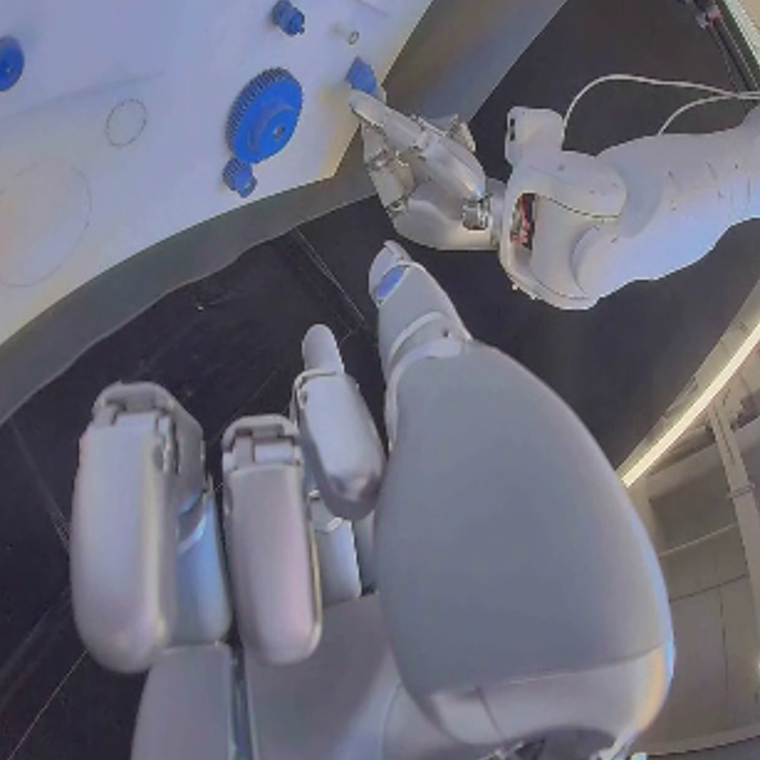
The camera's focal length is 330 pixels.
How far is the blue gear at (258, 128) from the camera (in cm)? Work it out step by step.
Physical size: about 5.7 cm
Endpoints: (242, 160), (287, 71)
Apparent size = sqrt((287 - 242)^2 + (160 - 71)^2) = 100 px
Distance = focal length * physical size / apparent size = 330 * 5.7 / 100 = 18.8 cm
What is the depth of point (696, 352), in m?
0.934
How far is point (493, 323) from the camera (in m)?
1.021
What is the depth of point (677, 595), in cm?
206.8
